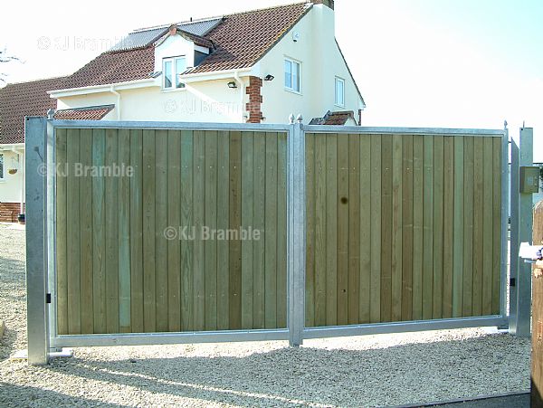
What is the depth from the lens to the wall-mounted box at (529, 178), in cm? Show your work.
Edge pixels: (529, 165), (529, 193)
Actual size across the view ≈ 28.9 cm
Size in pixels = 193 - 165 = 28 px
Focal length ≈ 570 px
Depth = focal length · actual size / size in pixels = 570 · 28.9 / 28 = 588.3 cm
